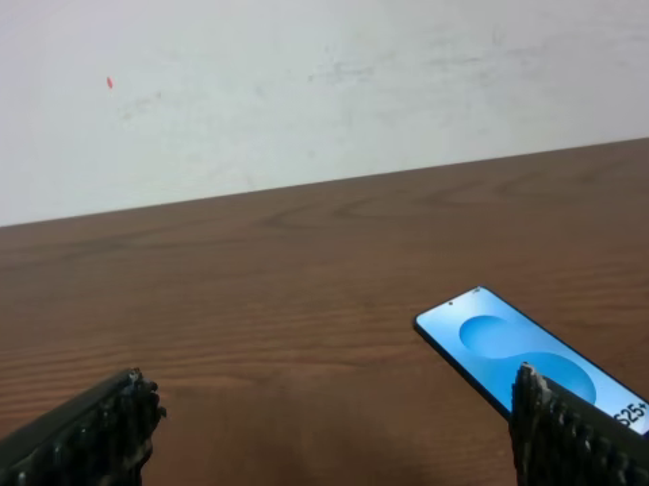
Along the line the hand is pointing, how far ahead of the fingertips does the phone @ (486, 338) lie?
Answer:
18.9 cm ahead.
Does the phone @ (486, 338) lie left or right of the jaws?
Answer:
It's right for the phone @ (486, 338).
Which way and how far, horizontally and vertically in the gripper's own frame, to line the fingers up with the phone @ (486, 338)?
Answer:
Shift 11.0 cm right and 13.3 cm down.
